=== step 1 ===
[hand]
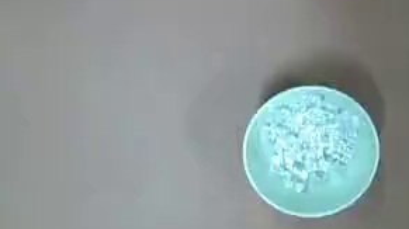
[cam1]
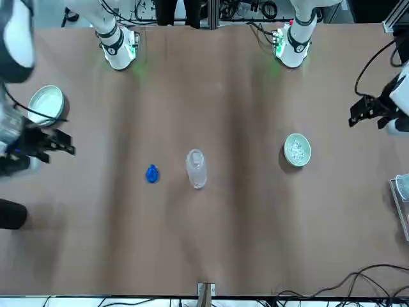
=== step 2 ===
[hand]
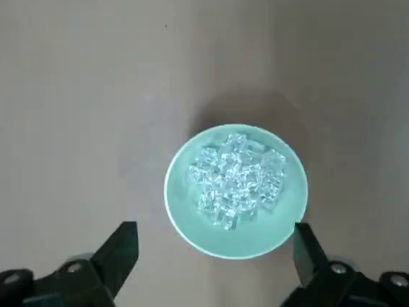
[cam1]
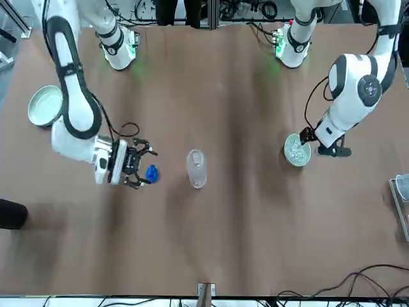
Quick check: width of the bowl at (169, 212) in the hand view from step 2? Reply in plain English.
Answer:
The bowl at (169, 212) in the hand view from step 2: about 13.5 cm.
